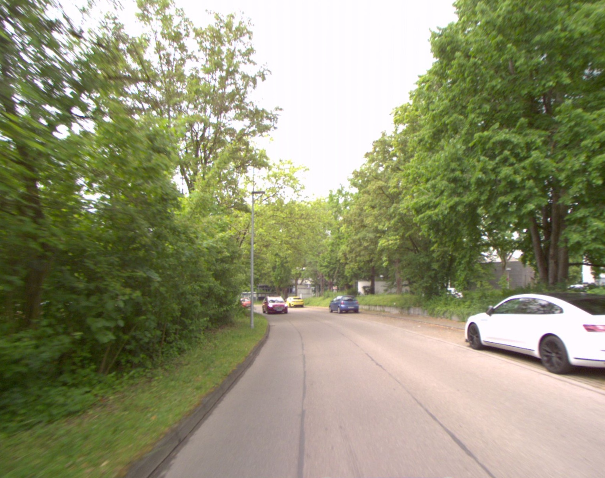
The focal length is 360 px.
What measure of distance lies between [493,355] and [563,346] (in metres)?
2.93

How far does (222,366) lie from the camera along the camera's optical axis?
7.68 meters

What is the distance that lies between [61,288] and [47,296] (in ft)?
3.09

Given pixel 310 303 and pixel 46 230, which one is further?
pixel 310 303

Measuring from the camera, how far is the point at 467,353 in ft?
28.5

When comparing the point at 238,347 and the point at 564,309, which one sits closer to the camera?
the point at 564,309

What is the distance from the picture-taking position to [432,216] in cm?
1139

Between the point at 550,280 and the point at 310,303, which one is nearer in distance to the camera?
the point at 550,280

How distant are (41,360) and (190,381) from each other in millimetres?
2443

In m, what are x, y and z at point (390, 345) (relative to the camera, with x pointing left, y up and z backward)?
(-2.82, -3.36, -10.83)

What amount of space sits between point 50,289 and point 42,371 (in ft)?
3.28

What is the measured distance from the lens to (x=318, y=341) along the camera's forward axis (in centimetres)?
1286

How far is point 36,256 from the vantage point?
156 inches

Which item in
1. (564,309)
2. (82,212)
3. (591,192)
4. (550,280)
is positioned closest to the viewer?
(82,212)

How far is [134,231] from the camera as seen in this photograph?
5657 millimetres

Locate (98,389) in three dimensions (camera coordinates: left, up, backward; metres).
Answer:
(3.13, -2.33, -5.48)

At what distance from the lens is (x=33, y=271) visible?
14.6 ft

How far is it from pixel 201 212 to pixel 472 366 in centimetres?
717

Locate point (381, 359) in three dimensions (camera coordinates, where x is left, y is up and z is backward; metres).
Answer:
(-1.99, -3.04, -8.59)

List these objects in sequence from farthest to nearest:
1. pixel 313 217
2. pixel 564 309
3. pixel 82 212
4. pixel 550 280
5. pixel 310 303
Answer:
pixel 310 303 > pixel 313 217 > pixel 550 280 > pixel 564 309 > pixel 82 212

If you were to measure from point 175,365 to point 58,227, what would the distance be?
4502 mm

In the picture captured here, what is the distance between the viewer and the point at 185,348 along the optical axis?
9732 millimetres

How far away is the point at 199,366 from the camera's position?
7.51m
